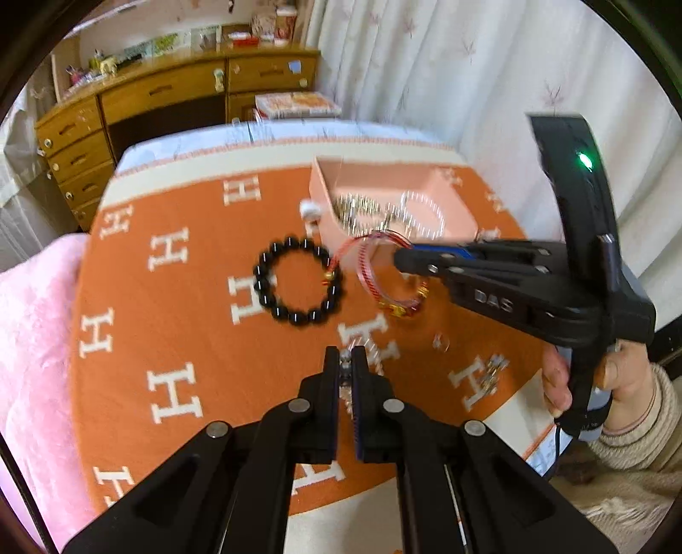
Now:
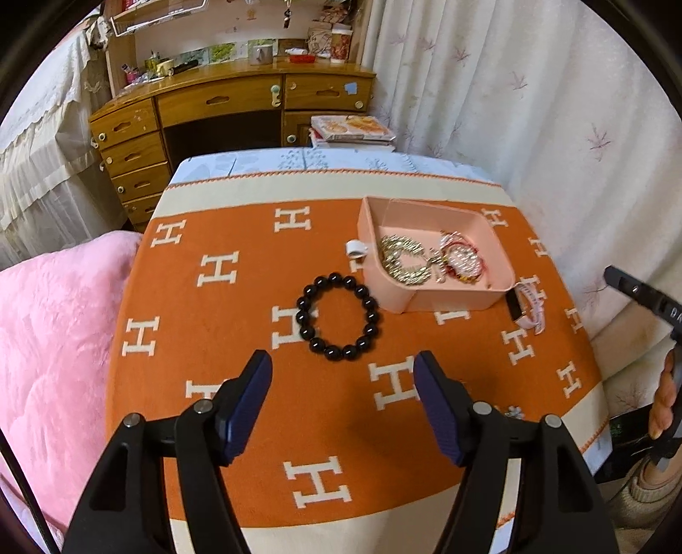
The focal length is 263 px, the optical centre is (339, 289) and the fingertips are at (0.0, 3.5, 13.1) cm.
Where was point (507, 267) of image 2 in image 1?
[468, 220]
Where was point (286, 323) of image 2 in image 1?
[244, 294]
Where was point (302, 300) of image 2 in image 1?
[258, 268]
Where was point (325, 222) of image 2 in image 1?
[276, 189]
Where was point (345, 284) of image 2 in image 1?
[302, 246]
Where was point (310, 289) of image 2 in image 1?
[266, 256]
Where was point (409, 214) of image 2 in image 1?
[362, 175]
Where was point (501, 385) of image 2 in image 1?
[478, 339]
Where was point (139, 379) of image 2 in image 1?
[100, 379]
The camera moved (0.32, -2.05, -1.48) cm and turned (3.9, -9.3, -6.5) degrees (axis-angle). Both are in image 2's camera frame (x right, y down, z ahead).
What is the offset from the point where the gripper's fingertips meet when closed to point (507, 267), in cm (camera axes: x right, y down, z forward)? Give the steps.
In image 1: (468, 220)
Lens distortion: too large to triangulate
Estimated depth ≈ 27.6 cm
Right of the camera ≈ 20.7 cm
Down from the camera ≈ -2.7 cm
From the fingertips = (right, down, depth) - fingertips = (20.7, -2.7, 27.6) - (0.0, 3.5, 13.1) = (20.7, -6.2, 14.5) cm
Between the fingers? no
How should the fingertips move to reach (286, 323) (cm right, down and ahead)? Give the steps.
In image 1: (244, 294)
Lens distortion: small
Corrected for the turn = (244, 294) rotated by (-3.9, 9.3, 6.5) degrees = (289, 303)
Shift in y = 303 - 323 = -20 px
Pixels from centre = 303 - 289 = 14 px
Depth = (focal length × move down - pixels from centre × move ahead) / shift = (263 × (-2.05) - 14 × (-1.48)) / (-20) = (-539.15 - (-20.72)) / (-20) = -518.43 / (-20) = 25.9 cm
Right of the camera = (x - centre x) × depth / focal length = (286 - 339) × 25.9 / 263 = -5.2 cm
Down from the camera = (y - centre y) × depth / focal length = (323 - 289) × 25.9 / 263 = 3.3 cm
From the fingertips = (right, down, depth) - fingertips = (-5.2, 3.3, 25.9) - (0.0, 3.5, 13.1) = (-5.2, -0.2, 12.8) cm
Between the fingers? no
